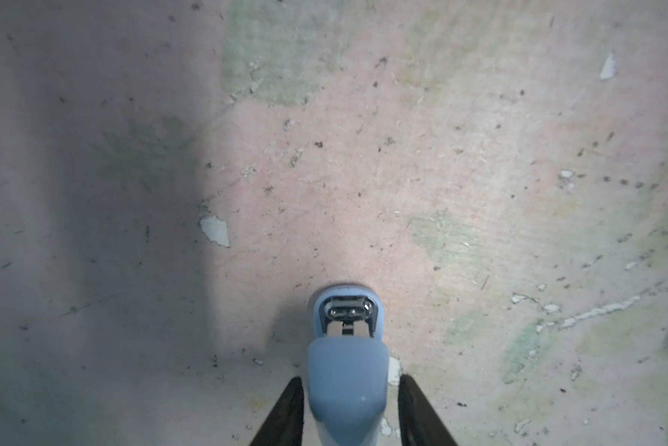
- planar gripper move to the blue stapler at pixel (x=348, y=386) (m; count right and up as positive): [0.000, 0.015]
